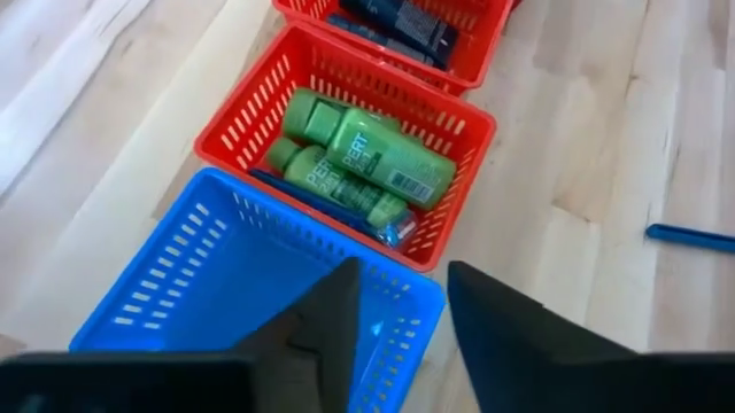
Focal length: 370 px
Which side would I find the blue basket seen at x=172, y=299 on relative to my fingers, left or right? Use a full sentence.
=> Horizontally, the blue basket seen at x=172, y=299 is offset from the gripper to the left.
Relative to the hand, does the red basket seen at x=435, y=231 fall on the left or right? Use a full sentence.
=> In the photo, the red basket seen at x=435, y=231 is found to the right of the gripper.
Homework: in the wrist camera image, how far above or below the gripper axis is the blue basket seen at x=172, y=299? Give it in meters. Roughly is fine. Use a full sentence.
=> To bring the jaws onto the blue basket seen at x=172, y=299 vertically in the wrist view, the gripper should travel 0.07 m down.
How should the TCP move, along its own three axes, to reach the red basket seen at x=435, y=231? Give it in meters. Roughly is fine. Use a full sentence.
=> The hand-frame displacement from the fingertips to the red basket seen at x=435, y=231 is 0.03 m right, 0.03 m down and 0.11 m forward.
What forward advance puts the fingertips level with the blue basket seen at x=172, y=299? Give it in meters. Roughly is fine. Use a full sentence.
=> In the pointing direction, the distance still to close between the jaws and the blue basket seen at x=172, y=299 is 0.09 m.
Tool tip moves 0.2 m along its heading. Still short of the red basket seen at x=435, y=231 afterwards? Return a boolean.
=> false
